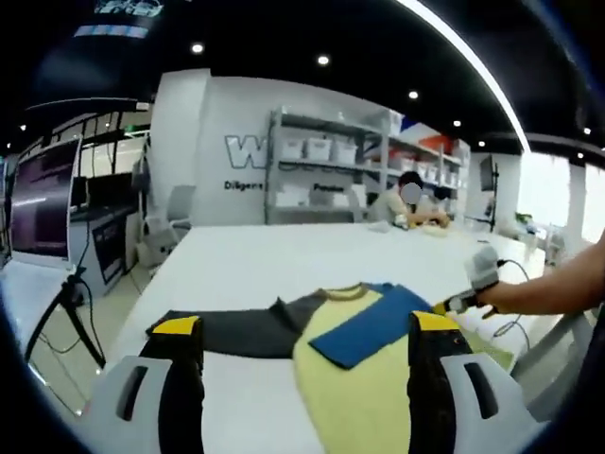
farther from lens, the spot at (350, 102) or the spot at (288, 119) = the spot at (350, 102)
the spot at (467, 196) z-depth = 4.14 m
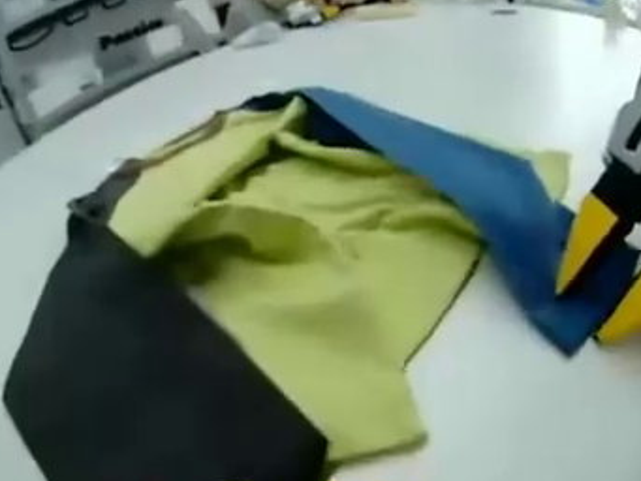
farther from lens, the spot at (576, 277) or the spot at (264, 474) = the spot at (576, 277)
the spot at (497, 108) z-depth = 0.36 m
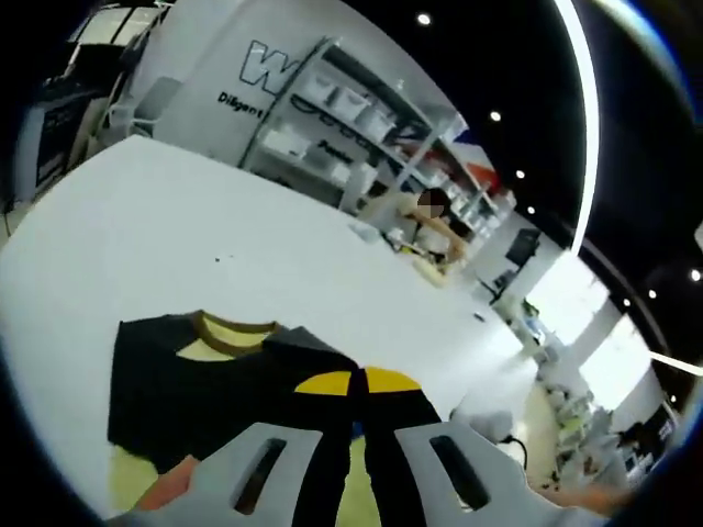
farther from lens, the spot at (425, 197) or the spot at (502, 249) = the spot at (502, 249)
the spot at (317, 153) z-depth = 2.47 m
